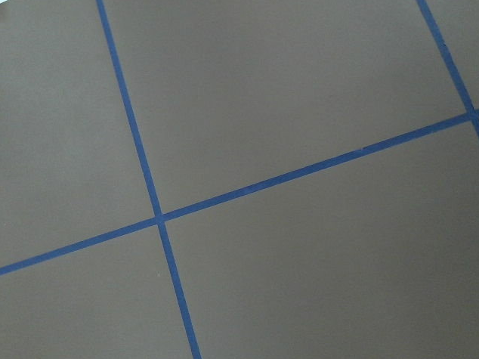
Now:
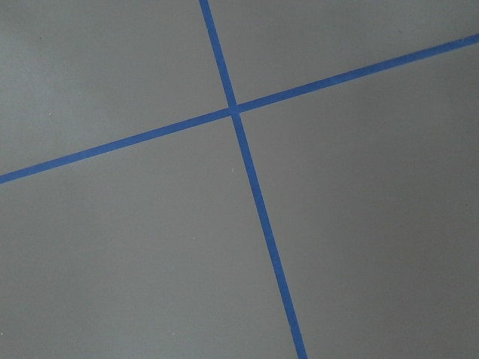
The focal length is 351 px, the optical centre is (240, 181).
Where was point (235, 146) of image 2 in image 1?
[160, 253]
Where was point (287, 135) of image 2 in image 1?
[207, 242]
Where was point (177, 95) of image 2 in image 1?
[109, 206]
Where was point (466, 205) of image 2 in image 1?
[376, 309]
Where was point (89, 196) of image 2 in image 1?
[30, 302]
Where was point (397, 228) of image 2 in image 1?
[311, 332]
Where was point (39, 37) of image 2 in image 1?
out of view
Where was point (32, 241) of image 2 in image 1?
out of view
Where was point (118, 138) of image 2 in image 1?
[56, 247]
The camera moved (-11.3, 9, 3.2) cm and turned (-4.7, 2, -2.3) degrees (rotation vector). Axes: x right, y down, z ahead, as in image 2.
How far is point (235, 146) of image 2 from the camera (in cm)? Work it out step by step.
Match in image 1: (160, 253)
Lens distortion: small
Without the rotation = (160, 253) rotated by (4.7, -2, 2.3) degrees = (146, 220)
Shift in x = 146 - 235 = -89 px
Pixels from centre = 146 - 240 = -94 px
Depth = (focal length * move right - pixels from centre * move ahead) / shift = (351 * (-11.3) - (-94) * 3.2) / (-89) = (-3966.3 - (-300.8)) / (-89) = -3665.5 / (-89) = 41.2 cm
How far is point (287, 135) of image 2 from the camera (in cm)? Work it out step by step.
Match in image 1: (207, 242)
Lens distortion: small
Without the rotation = (207, 242) rotated by (4.7, -2, 2.3) degrees = (193, 211)
Shift in x = 193 - 287 = -94 px
Pixels from centre = 193 - 240 = -47 px
Depth = (focal length * move right - pixels from centre * move ahead) / shift = (351 * (-11.3) - (-47) * 3.2) / (-94) = (-3966.3 - (-150.4)) / (-94) = -3815.9 / (-94) = 40.6 cm
